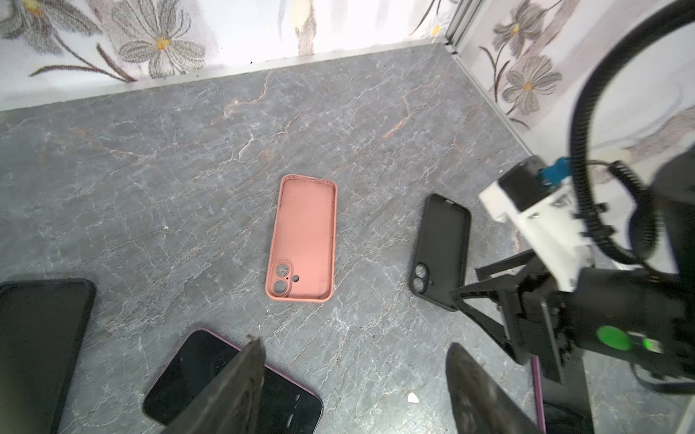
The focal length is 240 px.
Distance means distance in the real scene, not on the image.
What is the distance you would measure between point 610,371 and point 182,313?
54.5 cm

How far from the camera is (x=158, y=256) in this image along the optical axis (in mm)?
257

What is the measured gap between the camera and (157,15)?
0.313m

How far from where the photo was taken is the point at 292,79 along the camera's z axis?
1.304 ft

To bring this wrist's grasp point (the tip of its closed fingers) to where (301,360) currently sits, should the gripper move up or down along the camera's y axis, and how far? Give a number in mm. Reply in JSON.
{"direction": "down", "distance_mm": 92}

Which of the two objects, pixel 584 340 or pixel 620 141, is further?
pixel 620 141

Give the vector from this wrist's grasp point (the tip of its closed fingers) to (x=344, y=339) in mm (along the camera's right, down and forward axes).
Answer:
(-12, 80, 176)

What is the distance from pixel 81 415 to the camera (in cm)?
20.2

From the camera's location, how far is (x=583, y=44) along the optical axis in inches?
16.71

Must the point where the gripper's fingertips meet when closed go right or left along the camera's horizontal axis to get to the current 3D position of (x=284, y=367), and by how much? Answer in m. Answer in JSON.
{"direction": "left", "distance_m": 0.072}

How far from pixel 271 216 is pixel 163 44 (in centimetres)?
28.0

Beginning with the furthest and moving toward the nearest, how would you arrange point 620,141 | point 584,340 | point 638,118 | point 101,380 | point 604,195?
point 604,195, point 620,141, point 638,118, point 101,380, point 584,340

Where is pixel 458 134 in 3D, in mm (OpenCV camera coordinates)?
(187, -136, 444)

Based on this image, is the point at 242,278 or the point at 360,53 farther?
the point at 360,53

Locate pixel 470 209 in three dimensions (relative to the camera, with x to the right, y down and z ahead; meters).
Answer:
(0.181, -0.007, 0.384)

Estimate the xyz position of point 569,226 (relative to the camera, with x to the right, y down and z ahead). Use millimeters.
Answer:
(159, 8, 180)

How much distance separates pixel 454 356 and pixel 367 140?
13.35 inches

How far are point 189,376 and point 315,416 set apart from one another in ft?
0.399

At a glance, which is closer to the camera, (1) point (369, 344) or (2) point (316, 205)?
(1) point (369, 344)

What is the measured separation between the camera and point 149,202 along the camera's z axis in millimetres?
275

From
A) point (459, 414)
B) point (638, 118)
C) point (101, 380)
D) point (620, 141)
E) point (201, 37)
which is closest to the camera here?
point (459, 414)

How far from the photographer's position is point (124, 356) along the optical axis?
22.1 centimetres

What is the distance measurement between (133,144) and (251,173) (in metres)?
0.140

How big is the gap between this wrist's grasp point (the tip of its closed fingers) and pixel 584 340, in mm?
178

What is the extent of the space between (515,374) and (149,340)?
40.7 centimetres

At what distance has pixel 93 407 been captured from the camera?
205mm

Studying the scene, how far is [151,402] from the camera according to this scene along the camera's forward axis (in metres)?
0.207
